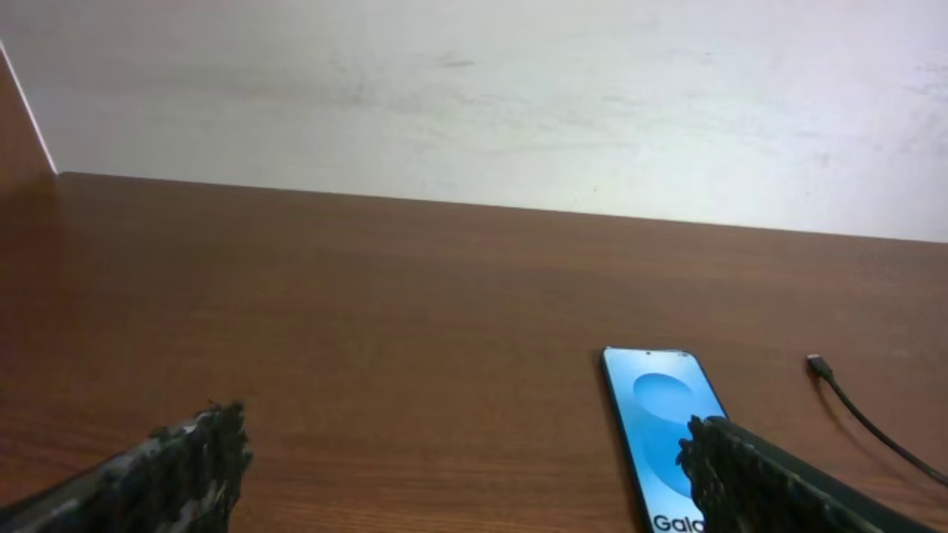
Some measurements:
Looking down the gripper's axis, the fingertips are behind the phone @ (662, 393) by 0.196m.
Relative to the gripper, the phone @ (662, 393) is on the right.
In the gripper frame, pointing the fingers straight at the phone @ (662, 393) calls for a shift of 0.134m right and 0.158m down.
